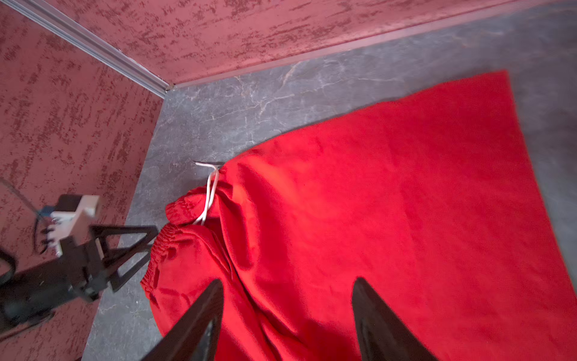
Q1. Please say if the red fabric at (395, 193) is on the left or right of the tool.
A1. The answer is right.

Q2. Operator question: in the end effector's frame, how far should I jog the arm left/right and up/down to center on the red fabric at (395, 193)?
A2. You'd move 13.1 centimeters to the right and 3.4 centimeters down.

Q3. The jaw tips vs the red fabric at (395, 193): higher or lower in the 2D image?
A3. In the 2D image, the jaw tips appear lower than the red fabric at (395, 193).

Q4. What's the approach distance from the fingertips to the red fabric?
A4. Close to 13.9 centimeters.

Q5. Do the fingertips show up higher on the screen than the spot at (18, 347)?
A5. Yes.

